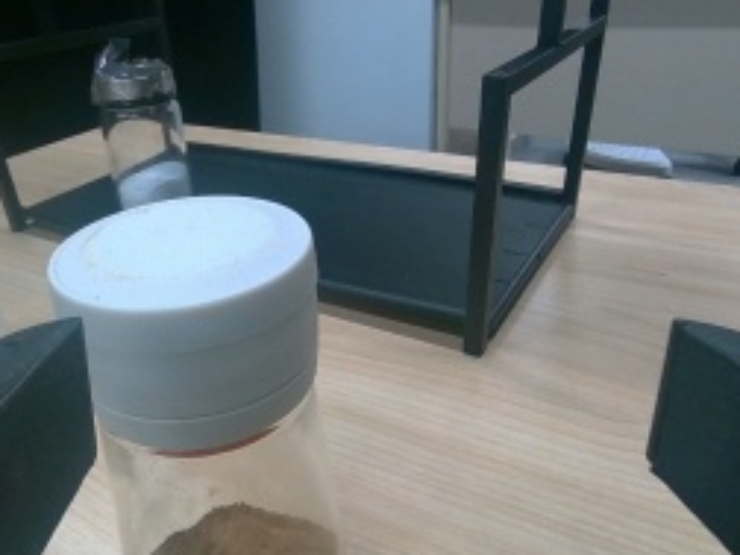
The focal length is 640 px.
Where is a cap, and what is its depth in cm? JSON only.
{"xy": [183, 277], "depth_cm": 12.3}
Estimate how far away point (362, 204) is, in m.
0.552
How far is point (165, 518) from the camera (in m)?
0.151
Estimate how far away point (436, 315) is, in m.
0.393
